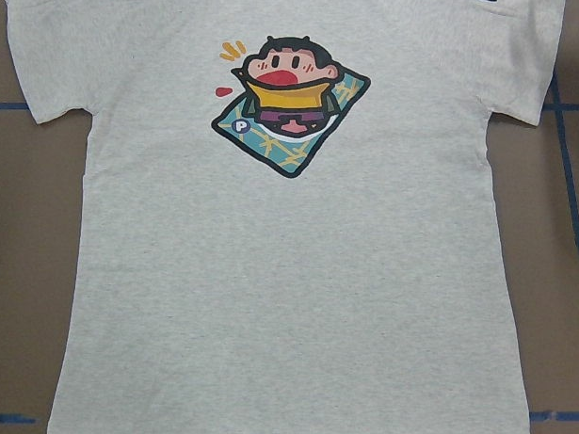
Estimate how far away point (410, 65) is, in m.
0.925
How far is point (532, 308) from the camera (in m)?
0.803
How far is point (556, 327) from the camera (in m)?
0.796
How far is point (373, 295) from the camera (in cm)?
80.9
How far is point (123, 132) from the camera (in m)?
0.882
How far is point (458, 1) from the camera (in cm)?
95.3
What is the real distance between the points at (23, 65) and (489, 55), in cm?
65.1
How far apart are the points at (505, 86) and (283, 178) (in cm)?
33.3
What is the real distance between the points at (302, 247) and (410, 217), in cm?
14.3
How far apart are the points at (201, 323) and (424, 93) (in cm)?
42.6
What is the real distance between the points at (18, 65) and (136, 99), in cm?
17.6
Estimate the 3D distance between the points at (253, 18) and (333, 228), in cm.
33.1
